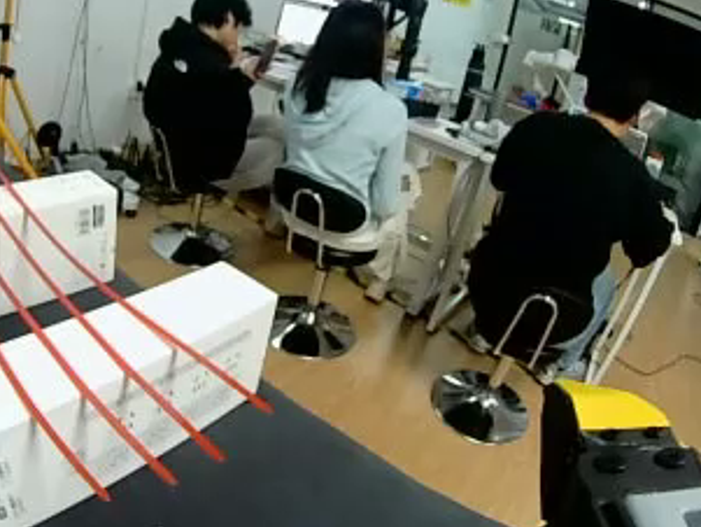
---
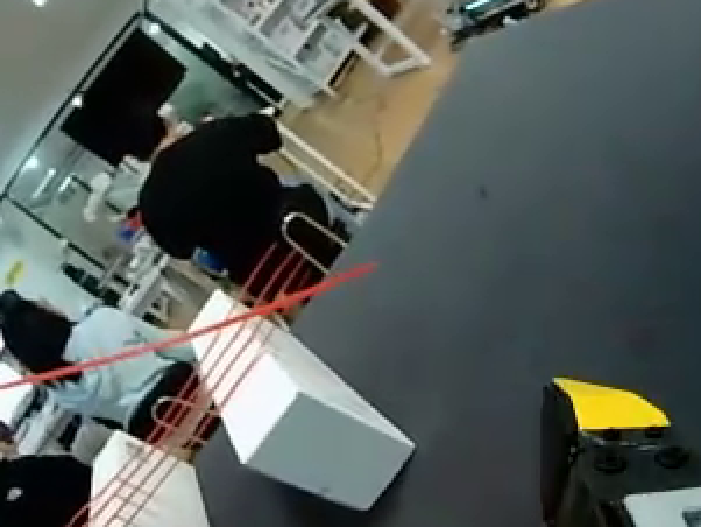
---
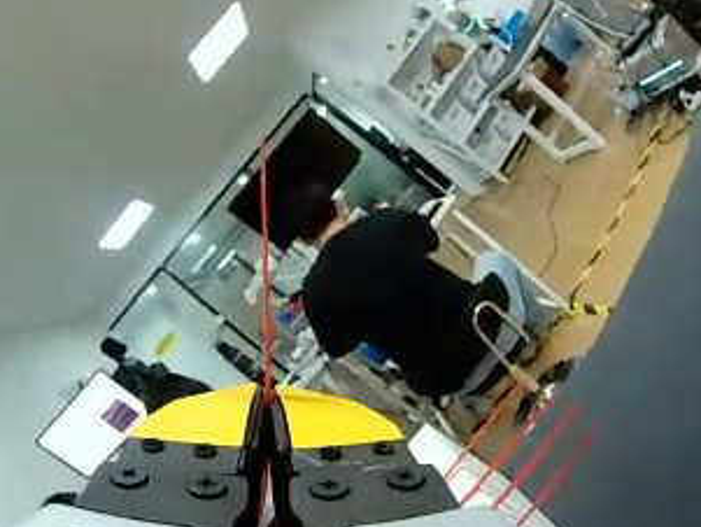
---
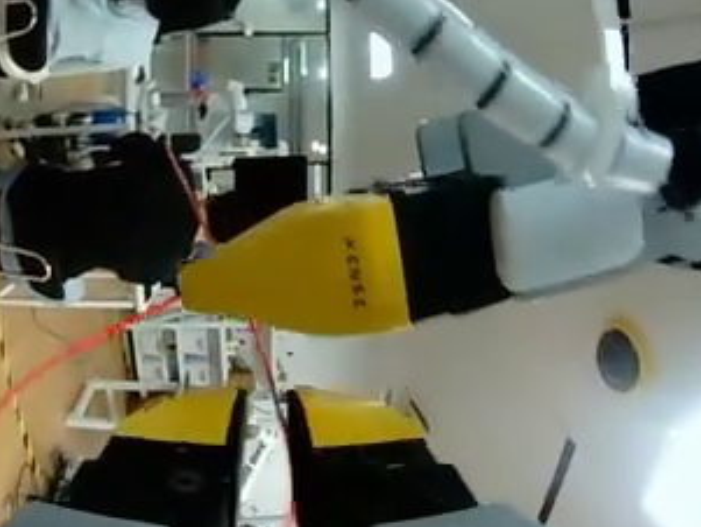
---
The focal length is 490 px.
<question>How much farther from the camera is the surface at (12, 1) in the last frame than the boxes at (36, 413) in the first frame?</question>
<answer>0.72 m</answer>
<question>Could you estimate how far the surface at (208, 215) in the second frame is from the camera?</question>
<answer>1.51 m</answer>
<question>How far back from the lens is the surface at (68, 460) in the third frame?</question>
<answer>2.18 m</answer>
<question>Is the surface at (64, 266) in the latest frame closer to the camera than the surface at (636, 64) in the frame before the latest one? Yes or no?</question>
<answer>Yes</answer>
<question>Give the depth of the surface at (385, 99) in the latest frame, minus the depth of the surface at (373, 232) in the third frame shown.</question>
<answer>3.14 m</answer>
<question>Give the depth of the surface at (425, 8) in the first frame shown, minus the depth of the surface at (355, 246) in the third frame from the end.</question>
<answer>2.47 m</answer>
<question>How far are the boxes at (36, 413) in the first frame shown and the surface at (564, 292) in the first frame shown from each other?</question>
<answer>1.27 m</answer>
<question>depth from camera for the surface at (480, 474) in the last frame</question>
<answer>3.00 m</answer>
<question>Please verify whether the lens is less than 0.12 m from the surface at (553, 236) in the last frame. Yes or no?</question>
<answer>Yes</answer>
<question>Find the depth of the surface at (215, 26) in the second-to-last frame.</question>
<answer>3.23 m</answer>
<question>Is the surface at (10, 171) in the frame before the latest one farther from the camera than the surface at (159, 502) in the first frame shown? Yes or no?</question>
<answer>Yes</answer>
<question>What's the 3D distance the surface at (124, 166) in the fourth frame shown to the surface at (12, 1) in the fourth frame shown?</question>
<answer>0.63 m</answer>
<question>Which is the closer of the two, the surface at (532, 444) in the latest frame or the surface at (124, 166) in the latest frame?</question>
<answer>The surface at (124, 166) in the latest frame</answer>
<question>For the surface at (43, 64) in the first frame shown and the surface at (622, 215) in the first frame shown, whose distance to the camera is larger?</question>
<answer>The surface at (43, 64) in the first frame shown</answer>
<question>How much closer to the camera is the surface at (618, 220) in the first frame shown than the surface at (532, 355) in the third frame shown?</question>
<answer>0.90 m</answer>
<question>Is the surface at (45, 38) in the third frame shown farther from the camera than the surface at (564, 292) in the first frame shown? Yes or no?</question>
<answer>Yes</answer>
